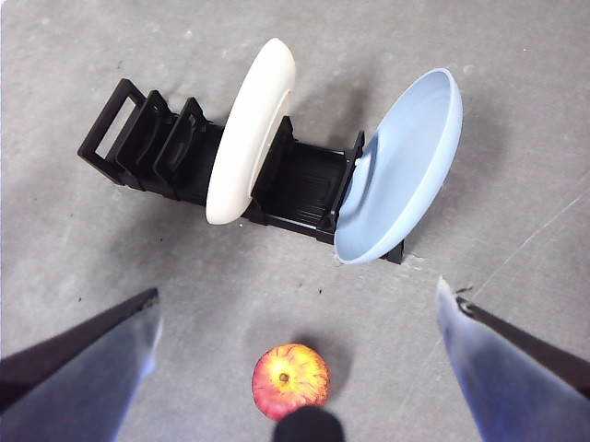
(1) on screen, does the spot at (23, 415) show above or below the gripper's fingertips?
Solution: below
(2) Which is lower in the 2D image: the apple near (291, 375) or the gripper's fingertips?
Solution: the apple near (291, 375)
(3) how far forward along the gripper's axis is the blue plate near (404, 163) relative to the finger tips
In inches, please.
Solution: 11.2
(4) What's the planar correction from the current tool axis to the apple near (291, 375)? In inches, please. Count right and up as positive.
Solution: [-0.4, -7.7]
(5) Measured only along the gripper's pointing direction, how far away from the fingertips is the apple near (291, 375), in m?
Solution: 0.186
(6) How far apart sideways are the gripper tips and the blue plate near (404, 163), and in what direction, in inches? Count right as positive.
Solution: 4.0
